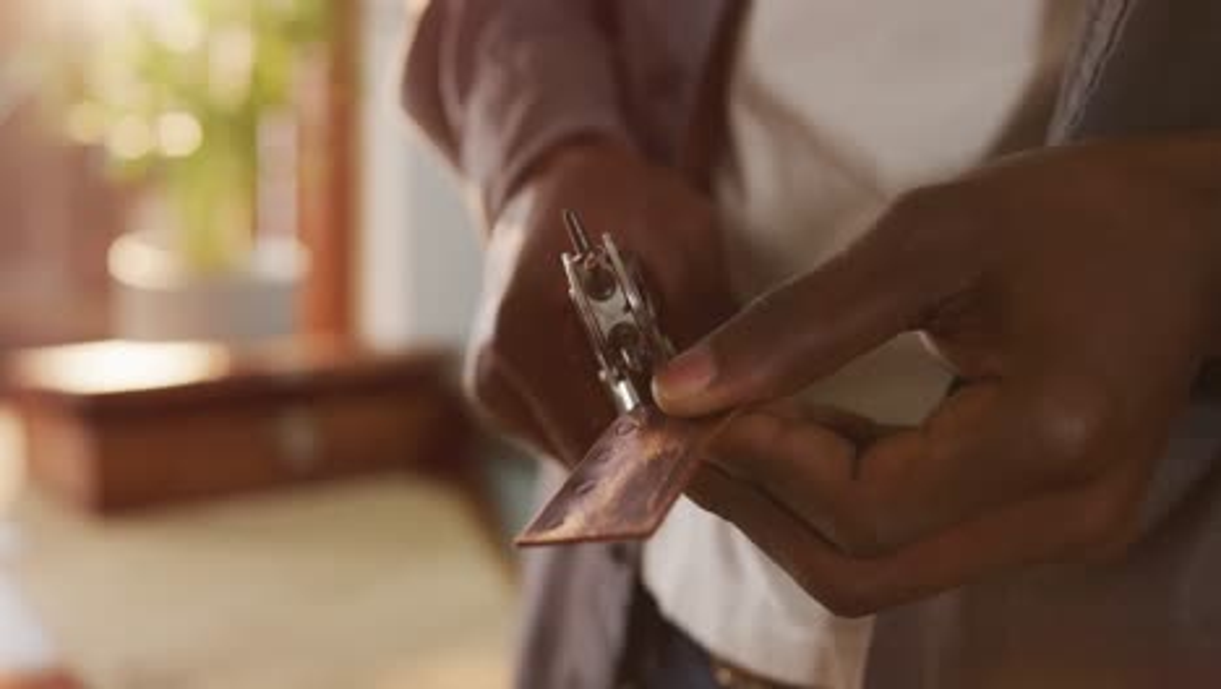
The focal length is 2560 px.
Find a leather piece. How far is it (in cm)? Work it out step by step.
Location: (624, 481)
Edges: (517, 544), (729, 416)
Size in pixels = √((729 - 517)² + (544 - 416)²) = 248 px
True size ≈ 6.0 cm
Distance = focal length · true size / size in pixels = 2560 · 6.0 / 248 = 61.9 cm
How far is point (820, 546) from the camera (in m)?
0.663
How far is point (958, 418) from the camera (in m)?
0.634
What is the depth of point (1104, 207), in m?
0.635
